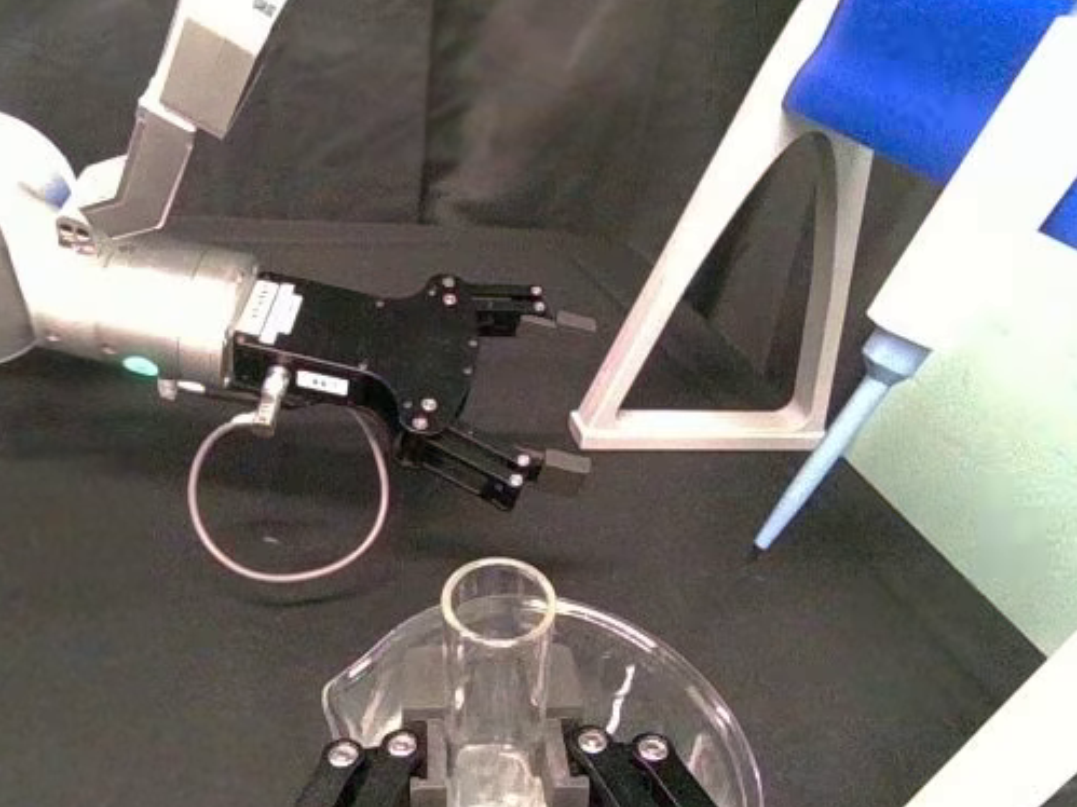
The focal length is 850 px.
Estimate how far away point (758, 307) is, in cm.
87.3
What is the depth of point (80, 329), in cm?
33.2
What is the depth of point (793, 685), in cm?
37.7
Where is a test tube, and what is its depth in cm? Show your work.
Pixel: (495, 600)
Edge pixels: (450, 702), (545, 699)
Size in pixels = sqrt((545 - 450)^2 + (702 - 699)^2) = 95 px
True size: about 1.6 cm
Distance from the camera = focal length * true size / size in pixels = 850 * 1.6 / 95 = 14.3 cm
